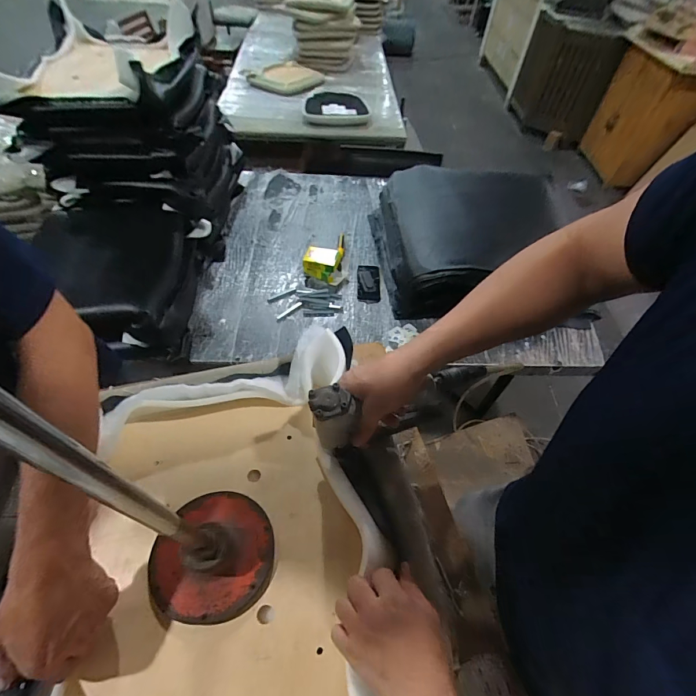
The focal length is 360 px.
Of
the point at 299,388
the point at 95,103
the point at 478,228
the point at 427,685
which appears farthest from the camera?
the point at 478,228

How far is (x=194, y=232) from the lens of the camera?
118.2 cm

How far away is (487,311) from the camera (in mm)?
400

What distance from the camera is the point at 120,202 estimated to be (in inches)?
45.38

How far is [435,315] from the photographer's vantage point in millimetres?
1178

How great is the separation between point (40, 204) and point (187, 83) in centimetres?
95.2

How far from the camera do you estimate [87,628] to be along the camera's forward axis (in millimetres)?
345

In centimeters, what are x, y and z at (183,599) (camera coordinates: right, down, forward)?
(-19.2, 29.4, 40.9)

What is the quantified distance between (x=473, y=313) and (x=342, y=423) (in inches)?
8.11

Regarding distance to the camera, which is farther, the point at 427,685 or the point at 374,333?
the point at 374,333

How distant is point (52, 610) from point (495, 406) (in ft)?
5.161

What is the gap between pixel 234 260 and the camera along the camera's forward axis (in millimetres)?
1319

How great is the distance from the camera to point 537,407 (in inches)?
62.46

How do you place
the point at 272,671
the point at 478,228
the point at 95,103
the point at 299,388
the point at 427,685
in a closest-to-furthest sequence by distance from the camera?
the point at 427,685 < the point at 272,671 < the point at 299,388 < the point at 95,103 < the point at 478,228

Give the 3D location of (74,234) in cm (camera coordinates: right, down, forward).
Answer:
(-75.4, -31.0, 104.2)

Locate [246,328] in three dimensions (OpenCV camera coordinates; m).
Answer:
(-0.309, -0.057, 1.123)

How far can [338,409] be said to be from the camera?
42.2 cm

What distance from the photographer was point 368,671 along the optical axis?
1.095ft

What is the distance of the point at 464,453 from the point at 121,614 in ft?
3.915

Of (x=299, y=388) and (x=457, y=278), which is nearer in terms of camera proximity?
(x=299, y=388)

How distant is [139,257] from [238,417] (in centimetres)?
80.1

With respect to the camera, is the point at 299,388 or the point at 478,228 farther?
the point at 478,228

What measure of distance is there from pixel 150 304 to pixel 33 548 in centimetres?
91.1
